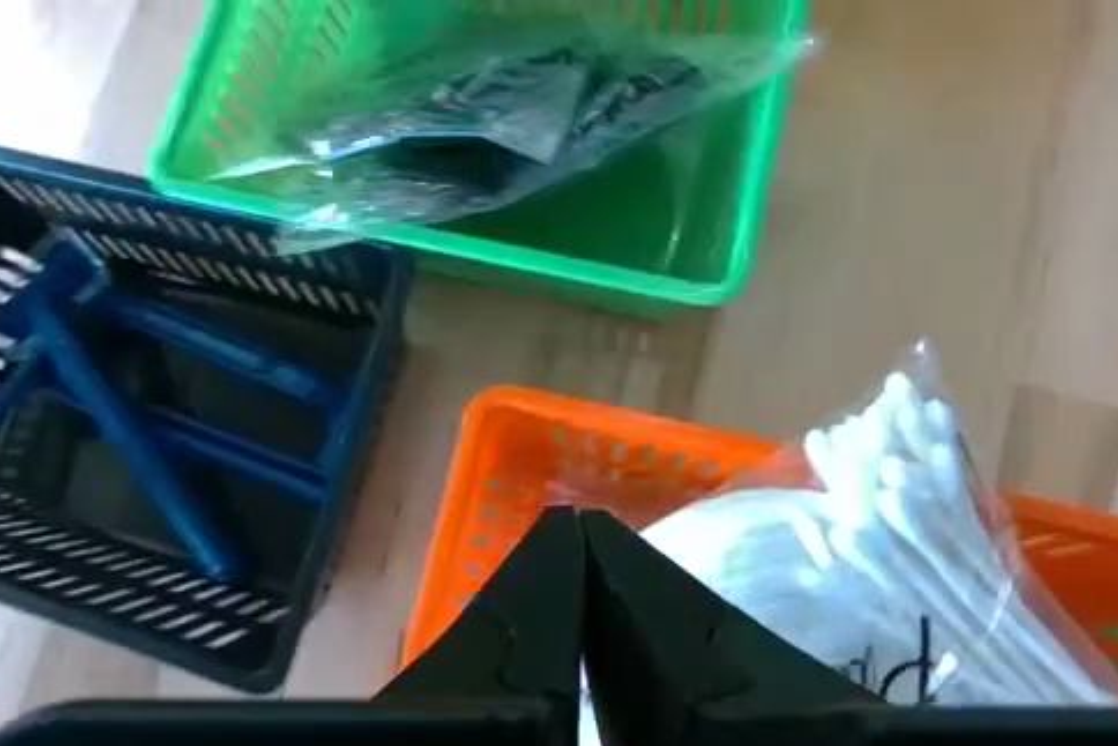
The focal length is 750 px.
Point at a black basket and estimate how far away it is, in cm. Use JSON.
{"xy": [3, 509], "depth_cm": 23.6}
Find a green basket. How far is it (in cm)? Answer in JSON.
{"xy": [634, 239], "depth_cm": 23.2}
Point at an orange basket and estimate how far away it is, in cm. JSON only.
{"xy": [553, 449], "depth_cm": 18.2}
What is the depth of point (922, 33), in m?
0.238
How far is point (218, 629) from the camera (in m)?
0.190
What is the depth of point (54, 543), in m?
0.218
